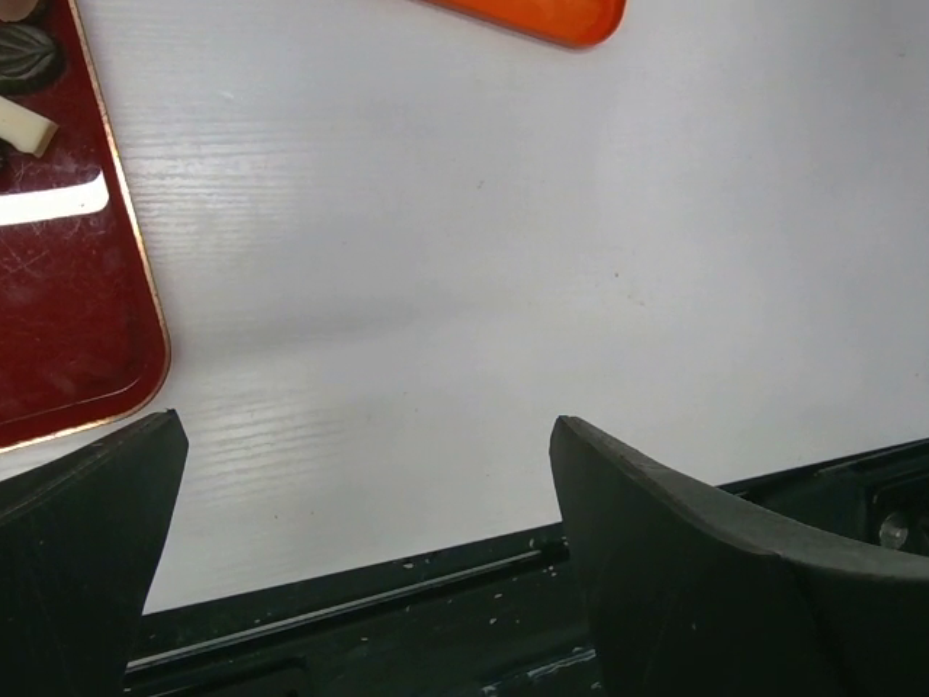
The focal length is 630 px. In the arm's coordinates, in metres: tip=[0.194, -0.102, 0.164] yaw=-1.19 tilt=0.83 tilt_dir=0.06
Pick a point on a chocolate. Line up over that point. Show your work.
Chocolate: at (15, 57)
Going straight down, the gripper lands at: (274, 352)
Error right in the picture ~ -0.099 m
Error up in the picture ~ 0.117 m
Picture right, in the arm's axes = (cos(yaw), sin(yaw)) = (cos(-1.19), sin(-1.19)) = (0.372, -0.928)
Picture up, in the arm's axes = (-sin(yaw), cos(yaw)) = (0.928, 0.372)
Move = error right * picture right + error up * picture up = -0.099 * (0.372, -0.928) + 0.117 * (0.928, 0.372) = (0.072, 0.135) m
Target = tip + move = (0.194, -0.102) + (0.072, 0.135) = (0.266, 0.033) m
Distance to move = sqrt(0.072**2 + 0.135**2) = 0.153 m
Already lined up (within 0.02 m)? 0.153 >= 0.02, so no
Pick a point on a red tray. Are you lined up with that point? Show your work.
Red tray: at (23, 334)
Going straight down, the gripper lands at: (274, 352)
Error right in the picture ~ -0.105 m
Error up in the picture ~ 0.011 m
Picture right, in the arm's axes = (cos(yaw), sin(yaw)) = (cos(-1.19), sin(-1.19)) = (0.372, -0.928)
Picture up, in the arm's axes = (-sin(yaw), cos(yaw)) = (0.928, 0.372)
Move = error right * picture right + error up * picture up = -0.105 * (0.372, -0.928) + 0.011 * (0.928, 0.372) = (-0.029, 0.102) m
Target = tip + move = (0.194, -0.102) + (-0.029, 0.102) = (0.165, 0.000) m
Distance to move = sqrt((-0.029)**2 + 0.102**2) = 0.106 m
Lined up (within 0.02 m)? 0.106 >= 0.02, so no
